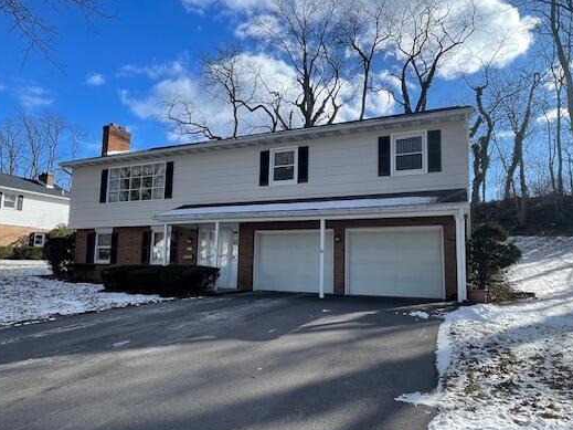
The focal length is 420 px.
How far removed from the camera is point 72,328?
26.0ft

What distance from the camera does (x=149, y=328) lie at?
783cm

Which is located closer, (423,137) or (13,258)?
(423,137)

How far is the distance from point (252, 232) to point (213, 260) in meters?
1.80

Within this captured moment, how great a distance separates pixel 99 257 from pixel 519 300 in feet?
52.8

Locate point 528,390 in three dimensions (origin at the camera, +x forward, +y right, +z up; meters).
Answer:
(4.31, 2.60, -1.88)

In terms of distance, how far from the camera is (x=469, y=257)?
37.1ft

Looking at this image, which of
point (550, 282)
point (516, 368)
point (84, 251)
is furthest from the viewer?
point (84, 251)

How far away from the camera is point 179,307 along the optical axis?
10297 millimetres

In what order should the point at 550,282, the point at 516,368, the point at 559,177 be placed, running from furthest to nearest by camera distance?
the point at 559,177 → the point at 550,282 → the point at 516,368

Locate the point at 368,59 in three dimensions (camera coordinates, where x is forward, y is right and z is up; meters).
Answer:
(29.69, 5.83, 11.03)

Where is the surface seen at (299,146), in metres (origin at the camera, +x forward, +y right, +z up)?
(14.92, 0.49, 2.43)

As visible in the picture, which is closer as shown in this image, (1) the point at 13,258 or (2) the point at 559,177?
(2) the point at 559,177

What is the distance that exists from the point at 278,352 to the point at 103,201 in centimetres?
1490

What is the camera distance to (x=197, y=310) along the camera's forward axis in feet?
32.5

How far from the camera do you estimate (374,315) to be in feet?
29.6

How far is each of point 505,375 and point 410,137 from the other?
31.1 feet

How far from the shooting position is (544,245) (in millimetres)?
18097

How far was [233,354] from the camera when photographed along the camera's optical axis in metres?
6.00

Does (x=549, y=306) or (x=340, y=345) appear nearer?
(x=340, y=345)

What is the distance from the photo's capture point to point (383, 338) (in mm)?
6855

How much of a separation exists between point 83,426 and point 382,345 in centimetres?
431

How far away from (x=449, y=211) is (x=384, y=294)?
350 centimetres
